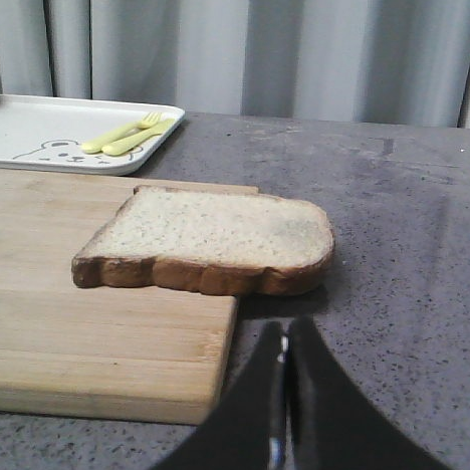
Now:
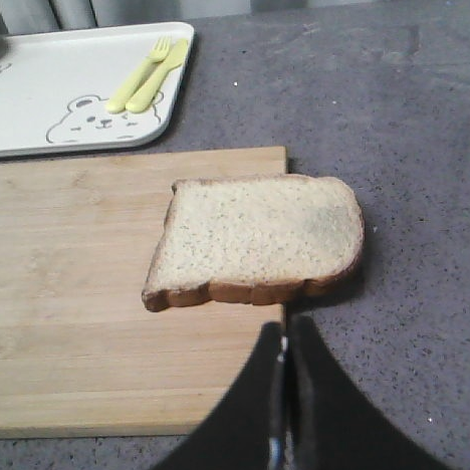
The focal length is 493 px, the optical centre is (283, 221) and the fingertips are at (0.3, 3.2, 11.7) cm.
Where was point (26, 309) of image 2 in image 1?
out of view
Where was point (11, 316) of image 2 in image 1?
out of view
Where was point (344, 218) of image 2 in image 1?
[314, 230]
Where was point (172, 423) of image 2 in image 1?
[71, 387]
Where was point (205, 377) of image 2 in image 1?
[126, 349]
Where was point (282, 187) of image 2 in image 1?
[252, 202]
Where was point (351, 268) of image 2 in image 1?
[317, 266]
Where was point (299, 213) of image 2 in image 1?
[267, 221]
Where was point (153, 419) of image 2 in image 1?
[48, 381]
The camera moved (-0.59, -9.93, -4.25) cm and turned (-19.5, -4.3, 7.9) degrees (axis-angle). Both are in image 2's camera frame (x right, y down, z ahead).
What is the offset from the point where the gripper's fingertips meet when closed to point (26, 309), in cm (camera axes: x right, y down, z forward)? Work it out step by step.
Match in image 1: out of view, so can't triangulate
Estimated depth ≈ 32.2 cm
Right of the camera ≈ -16.6 cm
Down from the camera ≈ 5.7 cm
From the fingertips = (right, down, depth) − fingertips = (-16.6, 5.7, 32.2) − (0.3, 3.2, 11.7) = (-16.9, 2.5, 20.5) cm
Is that point where the fingertips would close? no
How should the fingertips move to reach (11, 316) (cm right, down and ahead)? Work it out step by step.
Match in image 1: out of view, so can't triangulate
Estimated depth ≈ 31.9 cm
Right of the camera ≈ -17.4 cm
Down from the camera ≈ 6.1 cm
From the fingertips = (right, down, depth) − fingertips = (-17.4, 6.1, 31.9) − (0.3, 3.2, 11.7) = (-17.7, 2.9, 20.2) cm
Is that point where the fingertips would close? no
